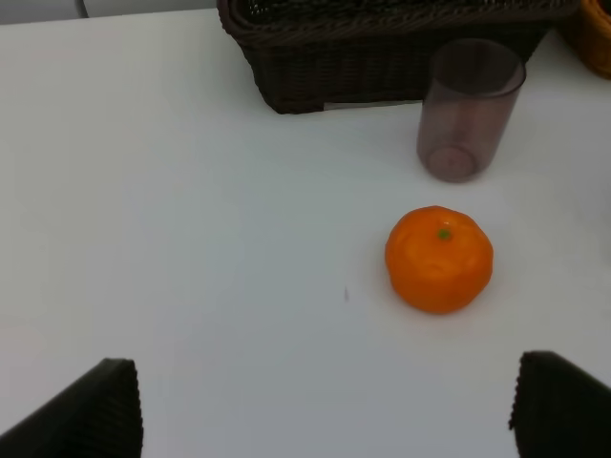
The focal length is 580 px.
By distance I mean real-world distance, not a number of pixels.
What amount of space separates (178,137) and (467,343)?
308 mm

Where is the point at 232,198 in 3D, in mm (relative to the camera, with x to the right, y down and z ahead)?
(-60, -23, 491)

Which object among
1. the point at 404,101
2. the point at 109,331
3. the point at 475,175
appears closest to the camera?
the point at 109,331

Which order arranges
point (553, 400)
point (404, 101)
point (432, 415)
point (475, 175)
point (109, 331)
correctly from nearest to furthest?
point (553, 400)
point (432, 415)
point (109, 331)
point (475, 175)
point (404, 101)

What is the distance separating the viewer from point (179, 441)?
0.38 m

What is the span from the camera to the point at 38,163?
517 millimetres

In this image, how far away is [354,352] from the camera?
40.8cm

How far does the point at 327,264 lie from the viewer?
1.481 feet

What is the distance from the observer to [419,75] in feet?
1.73

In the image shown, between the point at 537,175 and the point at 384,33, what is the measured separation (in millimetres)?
178

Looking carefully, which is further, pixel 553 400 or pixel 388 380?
pixel 388 380

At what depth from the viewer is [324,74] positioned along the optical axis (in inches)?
20.19

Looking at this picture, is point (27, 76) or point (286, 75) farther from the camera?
point (27, 76)

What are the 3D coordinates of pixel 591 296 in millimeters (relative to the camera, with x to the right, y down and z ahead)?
(212, 52, 432)

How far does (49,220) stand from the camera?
48.0 cm

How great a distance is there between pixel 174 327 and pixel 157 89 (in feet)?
0.86

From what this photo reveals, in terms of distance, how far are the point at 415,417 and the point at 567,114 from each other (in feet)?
1.08

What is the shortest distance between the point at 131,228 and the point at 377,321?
0.696 feet

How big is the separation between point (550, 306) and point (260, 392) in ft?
0.72

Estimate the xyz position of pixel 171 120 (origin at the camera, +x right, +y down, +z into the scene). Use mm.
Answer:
(-124, -99, 546)

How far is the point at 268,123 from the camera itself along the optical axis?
54.3 cm

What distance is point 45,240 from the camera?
0.47 metres

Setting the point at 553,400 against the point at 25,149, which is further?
the point at 25,149
